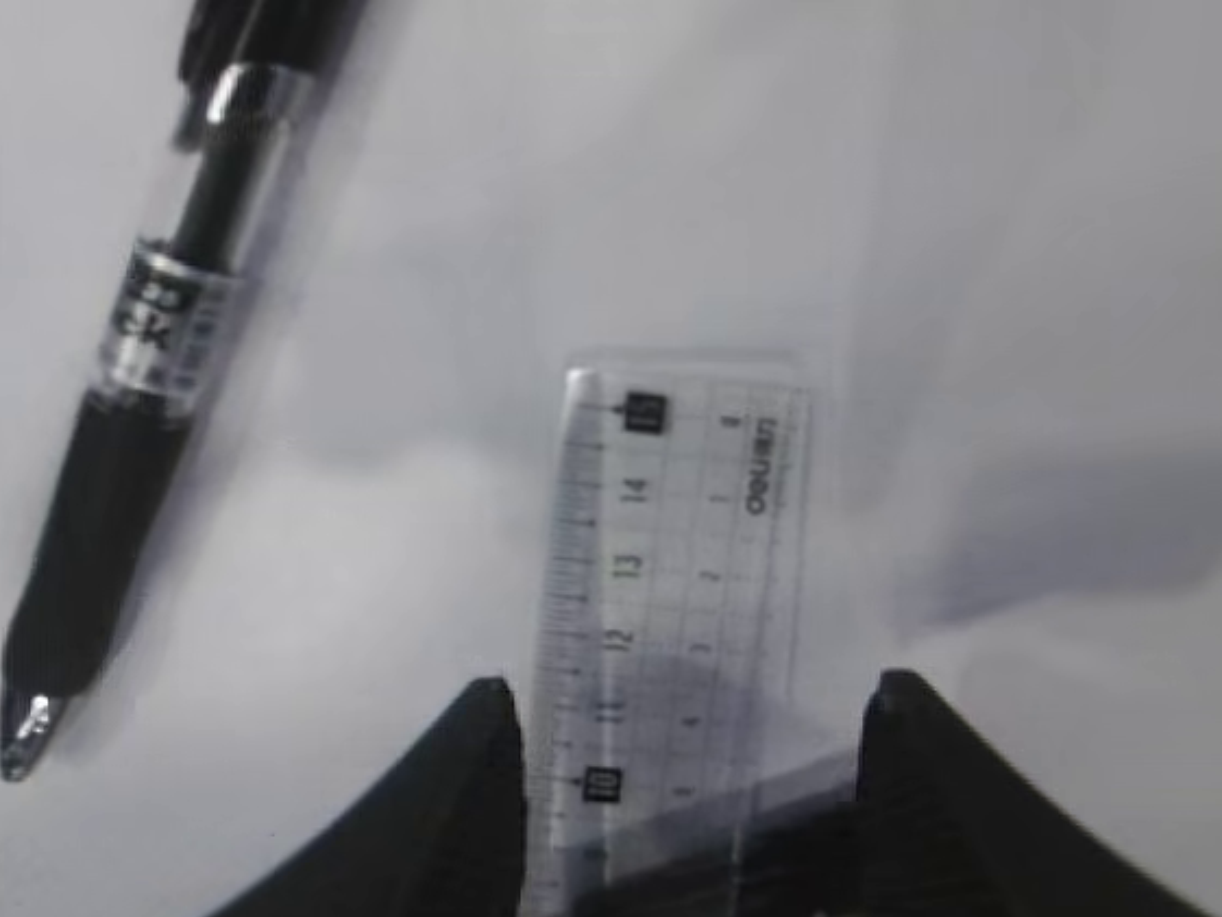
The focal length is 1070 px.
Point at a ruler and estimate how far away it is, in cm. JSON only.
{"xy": [671, 593], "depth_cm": 14.4}
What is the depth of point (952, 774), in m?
0.09
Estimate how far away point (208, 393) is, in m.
0.13
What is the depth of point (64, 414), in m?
0.13
